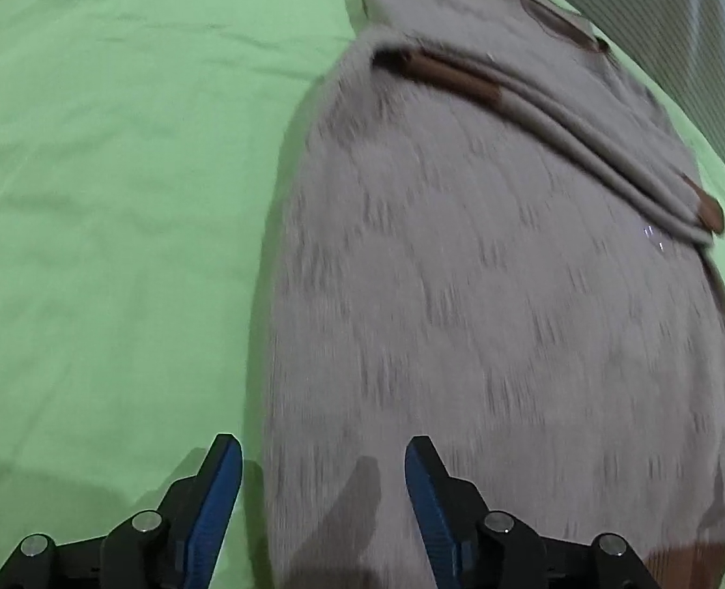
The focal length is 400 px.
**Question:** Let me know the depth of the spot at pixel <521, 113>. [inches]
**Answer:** 9.7 inches

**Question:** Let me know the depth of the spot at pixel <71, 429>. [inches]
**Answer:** 4.3 inches

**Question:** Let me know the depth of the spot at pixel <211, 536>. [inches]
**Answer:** 2.9 inches

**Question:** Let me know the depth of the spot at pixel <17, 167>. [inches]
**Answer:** 5.1 inches

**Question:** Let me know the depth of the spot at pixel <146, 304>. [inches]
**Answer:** 5.3 inches

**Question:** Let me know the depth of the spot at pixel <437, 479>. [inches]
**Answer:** 3.5 inches

